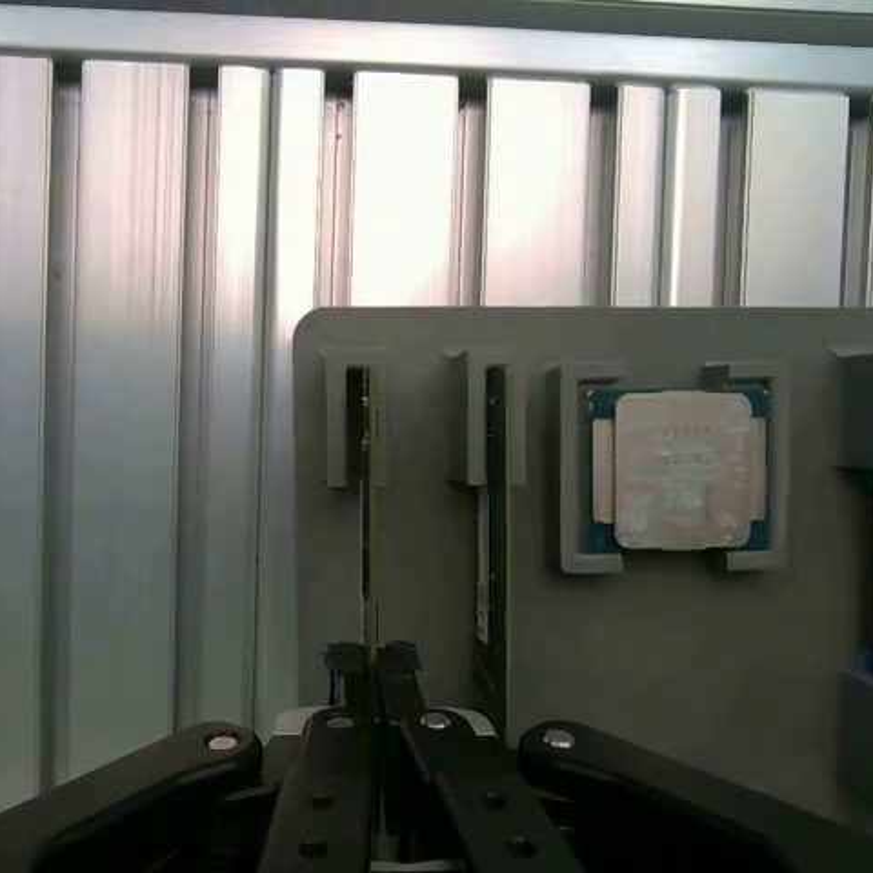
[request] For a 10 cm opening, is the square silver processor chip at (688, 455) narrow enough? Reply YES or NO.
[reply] YES
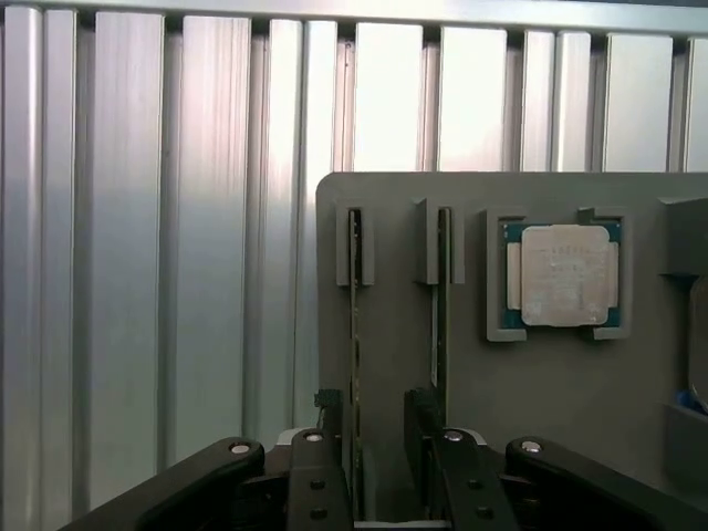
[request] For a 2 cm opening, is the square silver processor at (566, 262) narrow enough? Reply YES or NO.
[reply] NO
